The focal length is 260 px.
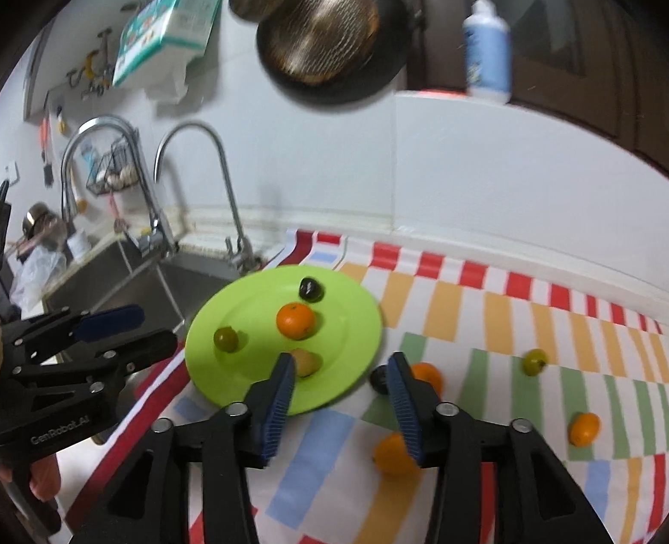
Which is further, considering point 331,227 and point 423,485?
point 331,227

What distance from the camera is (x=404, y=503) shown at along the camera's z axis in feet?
0.43

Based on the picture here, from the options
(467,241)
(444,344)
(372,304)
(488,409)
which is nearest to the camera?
(488,409)

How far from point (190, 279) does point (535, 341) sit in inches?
21.65

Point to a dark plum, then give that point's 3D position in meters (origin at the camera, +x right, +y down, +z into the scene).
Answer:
[310, 289], at (-0.028, 0.021, 0.311)

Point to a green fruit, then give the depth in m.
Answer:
[535,361], 0.195 m

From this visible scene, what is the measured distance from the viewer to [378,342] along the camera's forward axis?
9.62 inches

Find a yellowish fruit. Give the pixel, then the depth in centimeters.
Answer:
(307,362), 22.7 centimeters

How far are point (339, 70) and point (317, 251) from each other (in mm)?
281

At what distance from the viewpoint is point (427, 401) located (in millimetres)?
78

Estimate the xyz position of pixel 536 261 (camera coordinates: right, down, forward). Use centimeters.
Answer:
(29.1, -2.0, 30.0)

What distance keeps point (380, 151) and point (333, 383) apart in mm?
297

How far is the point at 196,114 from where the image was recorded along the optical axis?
41.1 cm

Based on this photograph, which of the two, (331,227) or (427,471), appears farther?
(331,227)

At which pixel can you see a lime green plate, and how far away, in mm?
[209, 358], 248 mm

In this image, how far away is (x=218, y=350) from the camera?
0.26 metres

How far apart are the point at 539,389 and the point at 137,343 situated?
33.2 cm

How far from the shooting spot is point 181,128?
0.24 m

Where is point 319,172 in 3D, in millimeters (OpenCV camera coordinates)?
(-24, -156, 392)

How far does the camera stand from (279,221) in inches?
18.18

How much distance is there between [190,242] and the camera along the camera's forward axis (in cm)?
54.6
